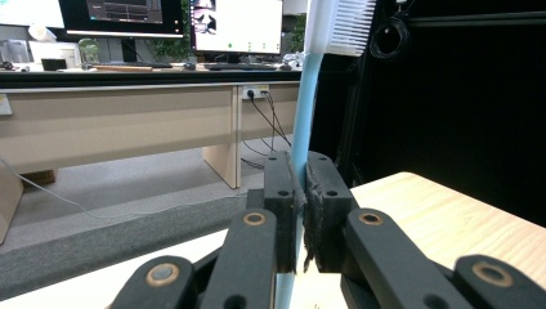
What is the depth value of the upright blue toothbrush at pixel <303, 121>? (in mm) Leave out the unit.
96
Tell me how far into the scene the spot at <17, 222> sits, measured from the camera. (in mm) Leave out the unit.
1379
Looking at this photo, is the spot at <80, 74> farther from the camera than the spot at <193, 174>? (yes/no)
no
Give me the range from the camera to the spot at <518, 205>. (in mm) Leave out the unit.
923
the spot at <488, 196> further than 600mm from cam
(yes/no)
yes
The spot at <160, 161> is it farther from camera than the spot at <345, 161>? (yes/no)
yes
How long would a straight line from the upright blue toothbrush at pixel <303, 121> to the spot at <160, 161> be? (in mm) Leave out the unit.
2211
